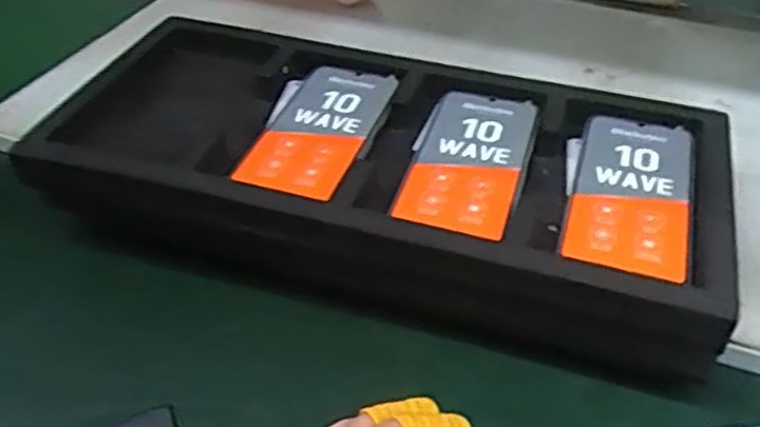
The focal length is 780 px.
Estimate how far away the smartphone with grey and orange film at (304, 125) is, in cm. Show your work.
Edge pixels: (231, 179), (397, 80)
Physical size ~ 14.7 cm
Apparent size = sqrt((397 - 231)**2 + (179 - 80)**2) = 193 px
Distance = focal length * physical size / apparent size = 780 * 14.7 / 193 = 59.4 cm
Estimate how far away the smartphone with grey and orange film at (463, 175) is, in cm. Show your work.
Edge pixels: (489, 97), (444, 230)
Physical size ~ 10.1 cm
Apparent size = sqrt((489 - 444)**2 + (230 - 97)**2) = 140 px
Distance = focal length * physical size / apparent size = 780 * 10.1 / 140 = 56.3 cm
